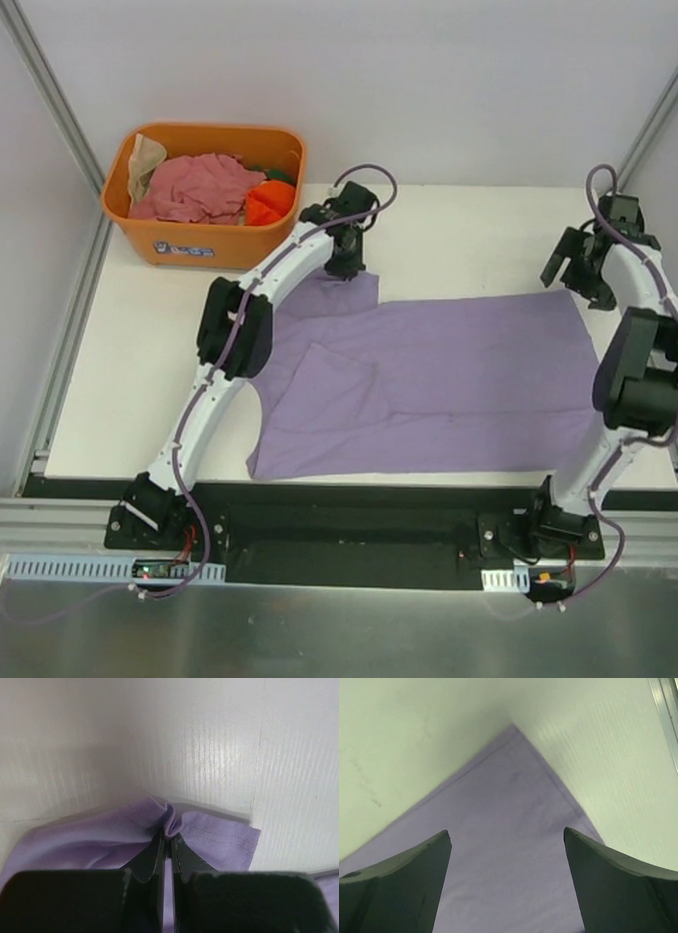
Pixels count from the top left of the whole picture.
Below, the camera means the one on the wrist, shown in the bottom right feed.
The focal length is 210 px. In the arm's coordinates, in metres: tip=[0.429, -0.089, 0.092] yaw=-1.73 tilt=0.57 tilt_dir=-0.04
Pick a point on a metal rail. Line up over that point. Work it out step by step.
Metal rail: pixel (665, 710)
Spot straight below the gripper: (513, 802)
Error right in the picture ≈ 0.138 m
Error up in the picture ≈ 0.090 m
Picture right, in the arm's axes = (cos(yaw), sin(yaw)) = (cos(-1.73), sin(-1.73)) = (-0.159, -0.987)
Picture up, in the arm's axes = (-sin(yaw), cos(yaw)) = (0.987, -0.159)
Move = error right · picture right + error up · picture up = 0.138 · (-0.159, -0.987) + 0.090 · (0.987, -0.159) = (0.067, -0.151) m
Target = tip + move = (0.429, -0.089) + (0.067, -0.151) = (0.496, -0.240) m
Length of the move = √(0.067² + (-0.151)²) = 0.165 m
Lined up before the move (within 0.02 m)? 0.165 ≥ 0.02, so no
